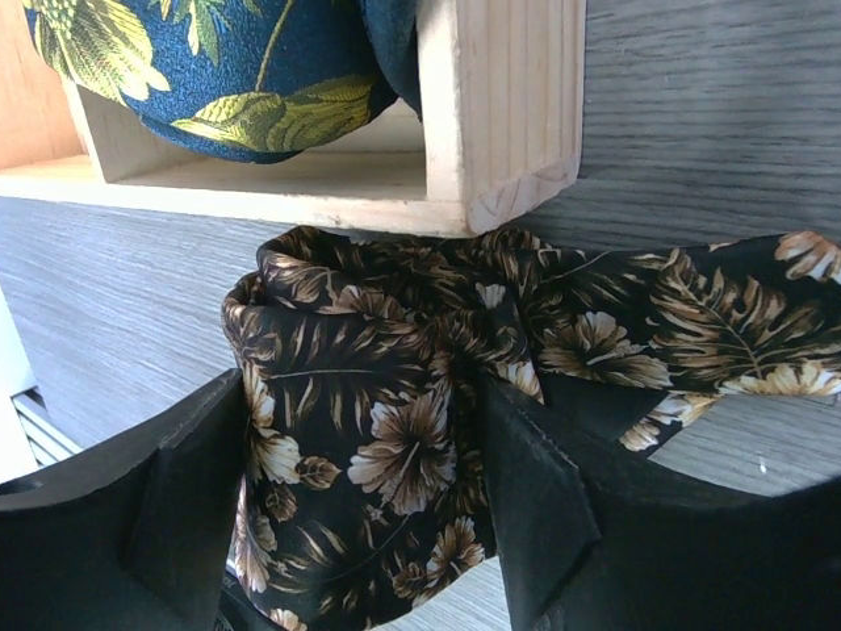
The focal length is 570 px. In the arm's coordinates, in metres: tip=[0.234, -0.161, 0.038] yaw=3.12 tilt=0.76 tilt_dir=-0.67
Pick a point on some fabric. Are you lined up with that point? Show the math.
Fabric: pixel (250, 79)
Spot straight below the gripper: (421, 345)
Gap right in the image ≈ 0.010 m (measured parallel to the ground, though from here the point appears left of the landing spot)
Gap up in the image ≈ 0.077 m
Image right, in the arm's axes = (cos(yaw), sin(yaw)) = (cos(3.12), sin(3.12)) = (-1.000, 0.022)
Image up, in the arm's axes = (-sin(yaw), cos(yaw)) = (-0.022, -1.000)
Move = gap right × image right + gap up × image up = 0.010 × (-1.000, 0.022) + 0.077 × (-0.022, -1.000) = (-0.012, -0.077) m
New position = tip + move = (0.234, -0.161) + (-0.012, -0.077) = (0.222, -0.238) m
Length of the move = √((-0.012)² + (-0.077)²) = 0.078 m
Lined up (within 0.02 m)? 0.078 ≥ 0.02, so no
